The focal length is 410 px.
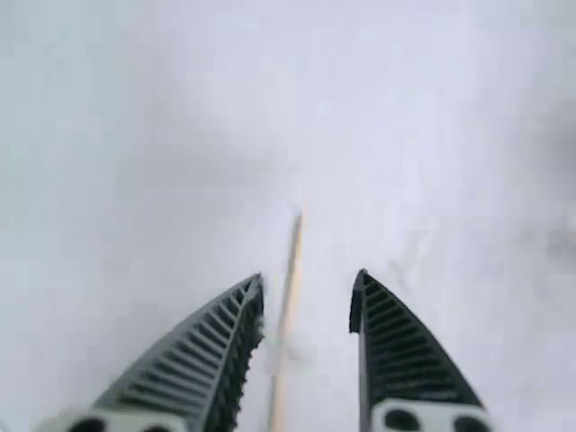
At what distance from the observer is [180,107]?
0.859ft

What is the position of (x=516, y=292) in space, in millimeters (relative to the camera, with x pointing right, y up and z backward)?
(113, -37, -203)

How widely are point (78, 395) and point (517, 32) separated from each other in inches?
13.30

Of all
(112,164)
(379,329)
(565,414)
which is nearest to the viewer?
(379,329)

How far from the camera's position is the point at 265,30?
0.837 ft

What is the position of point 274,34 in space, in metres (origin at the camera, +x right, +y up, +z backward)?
(-0.009, 0.113, -0.253)

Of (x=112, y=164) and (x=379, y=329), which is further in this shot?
(x=112, y=164)

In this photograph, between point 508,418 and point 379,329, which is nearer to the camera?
point 379,329

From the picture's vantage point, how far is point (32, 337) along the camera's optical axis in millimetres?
274

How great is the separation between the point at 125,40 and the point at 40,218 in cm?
13.6

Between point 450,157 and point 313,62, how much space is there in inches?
3.81

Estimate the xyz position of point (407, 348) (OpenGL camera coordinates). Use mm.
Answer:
(28, -31, -95)

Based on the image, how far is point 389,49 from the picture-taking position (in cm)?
23.1

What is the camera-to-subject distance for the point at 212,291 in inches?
9.64

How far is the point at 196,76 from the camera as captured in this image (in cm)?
26.2

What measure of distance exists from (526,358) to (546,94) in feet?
0.436

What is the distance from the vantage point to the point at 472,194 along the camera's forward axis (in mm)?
211

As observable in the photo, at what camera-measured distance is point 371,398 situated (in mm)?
82

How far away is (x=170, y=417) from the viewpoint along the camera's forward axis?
7.6 cm

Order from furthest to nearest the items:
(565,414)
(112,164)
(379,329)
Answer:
1. (112,164)
2. (565,414)
3. (379,329)

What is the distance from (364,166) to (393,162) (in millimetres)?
16

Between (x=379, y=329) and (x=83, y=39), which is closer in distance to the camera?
(x=379, y=329)

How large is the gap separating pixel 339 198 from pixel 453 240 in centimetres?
6.3
